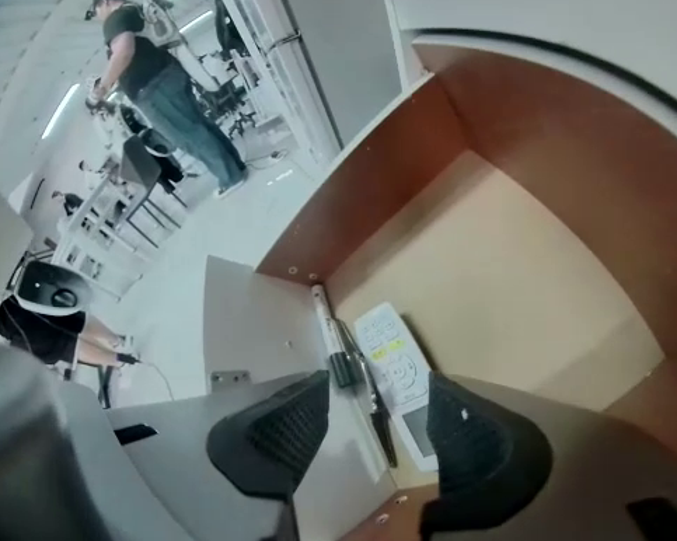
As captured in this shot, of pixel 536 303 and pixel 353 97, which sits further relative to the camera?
pixel 353 97

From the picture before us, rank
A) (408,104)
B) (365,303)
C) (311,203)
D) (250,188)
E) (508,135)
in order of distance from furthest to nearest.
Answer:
(250,188) → (365,303) → (311,203) → (408,104) → (508,135)

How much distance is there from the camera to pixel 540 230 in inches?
4.71

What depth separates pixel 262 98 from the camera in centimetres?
159.7

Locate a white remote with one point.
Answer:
[393,360]

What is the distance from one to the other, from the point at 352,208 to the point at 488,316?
16.0 centimetres

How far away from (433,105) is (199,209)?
6.311ft

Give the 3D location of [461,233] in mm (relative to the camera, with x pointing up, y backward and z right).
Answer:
(34, -169, 111)

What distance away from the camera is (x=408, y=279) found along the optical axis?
20.0 centimetres

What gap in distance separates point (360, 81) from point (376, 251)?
0.470m

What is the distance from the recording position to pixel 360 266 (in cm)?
24.8

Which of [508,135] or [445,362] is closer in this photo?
[508,135]

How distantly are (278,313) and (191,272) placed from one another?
1.385m

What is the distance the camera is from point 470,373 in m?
0.140

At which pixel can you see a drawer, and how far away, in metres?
(536, 265), 0.119 metres

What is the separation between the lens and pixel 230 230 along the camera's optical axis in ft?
4.221

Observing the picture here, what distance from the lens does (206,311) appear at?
6.83 inches

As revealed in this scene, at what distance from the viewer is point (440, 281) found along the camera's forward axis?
17.6 centimetres

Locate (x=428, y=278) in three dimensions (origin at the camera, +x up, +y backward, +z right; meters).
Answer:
(-0.007, -0.185, 0.083)
